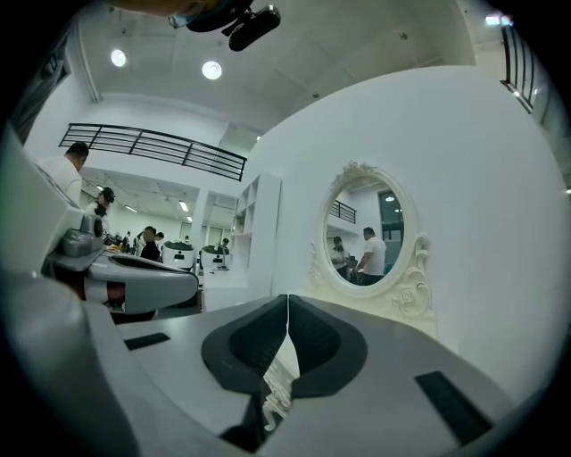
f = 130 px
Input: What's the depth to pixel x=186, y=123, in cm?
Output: 265.3 cm
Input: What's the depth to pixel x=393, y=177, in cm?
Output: 50.9 cm
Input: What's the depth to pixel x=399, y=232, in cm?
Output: 47.8 cm
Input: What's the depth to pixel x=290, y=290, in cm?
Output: 98.2 cm
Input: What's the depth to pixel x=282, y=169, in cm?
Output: 148.0 cm
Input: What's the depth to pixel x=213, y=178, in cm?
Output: 285.9 cm
